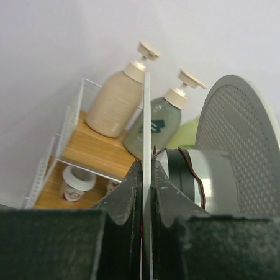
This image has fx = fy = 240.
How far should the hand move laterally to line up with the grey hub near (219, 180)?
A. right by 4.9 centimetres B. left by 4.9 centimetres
A
